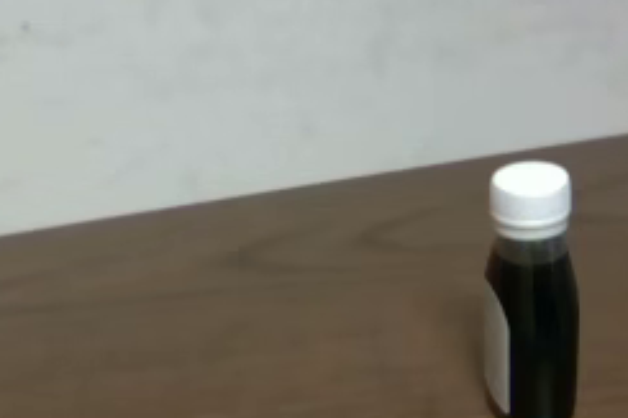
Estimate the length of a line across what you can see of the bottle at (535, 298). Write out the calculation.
Actual size ≈ 3.5 cm
Edges: (485, 298), (575, 298)
Size in the image = 575 − 485 = 90 px
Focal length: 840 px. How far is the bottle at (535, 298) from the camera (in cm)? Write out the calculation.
Distance = focal length × actual size / size in the image = 840 × 3.5 / 90 = 32.7 cm
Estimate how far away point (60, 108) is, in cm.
57.7
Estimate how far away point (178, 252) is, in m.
0.557
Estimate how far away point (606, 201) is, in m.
0.530
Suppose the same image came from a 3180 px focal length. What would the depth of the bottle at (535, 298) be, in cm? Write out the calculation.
Distance = focal length × actual size / size in the image = 3180 × 3.5 / 90 = 123.7 cm
